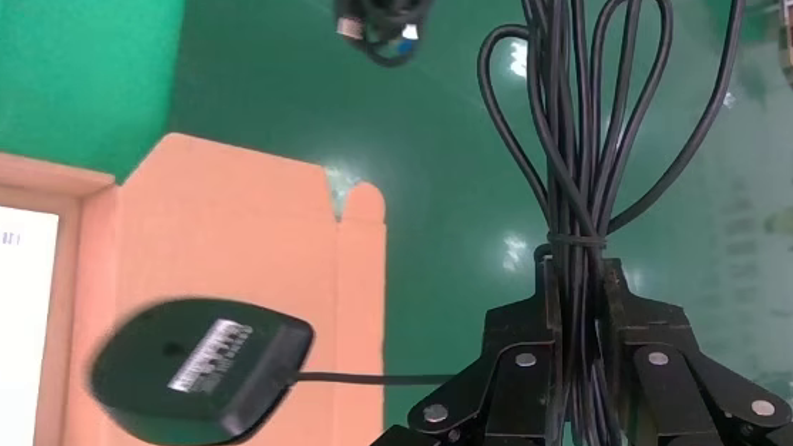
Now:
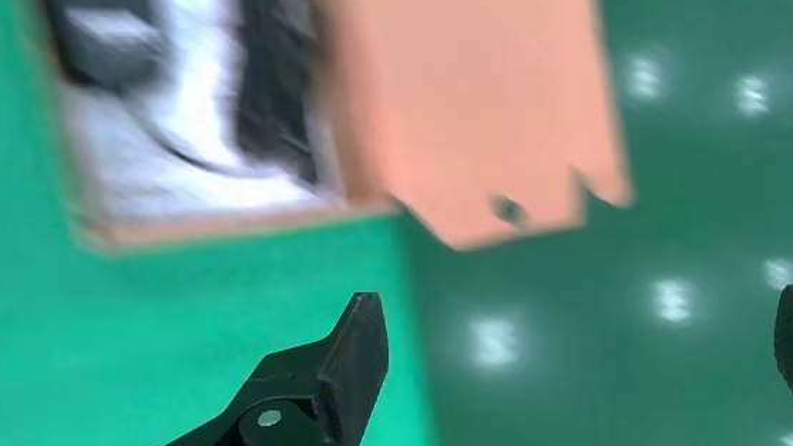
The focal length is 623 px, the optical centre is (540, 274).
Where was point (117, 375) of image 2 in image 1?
out of view
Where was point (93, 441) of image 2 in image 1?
out of view
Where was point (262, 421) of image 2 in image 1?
on the gripper
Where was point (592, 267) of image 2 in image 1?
out of view
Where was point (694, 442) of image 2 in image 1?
out of view
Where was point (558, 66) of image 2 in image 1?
[332, 373]
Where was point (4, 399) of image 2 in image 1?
out of view
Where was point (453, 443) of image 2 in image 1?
out of view
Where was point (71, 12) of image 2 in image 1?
out of view
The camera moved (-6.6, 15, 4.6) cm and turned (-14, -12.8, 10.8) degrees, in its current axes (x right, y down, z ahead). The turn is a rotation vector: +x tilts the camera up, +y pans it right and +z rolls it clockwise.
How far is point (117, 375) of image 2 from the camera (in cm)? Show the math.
Same point in image 1: out of view, so can't triangulate
Depth ~ 36.2 cm
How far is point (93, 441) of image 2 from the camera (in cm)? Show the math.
Same point in image 1: out of view, so can't triangulate
Depth ~ 35.2 cm
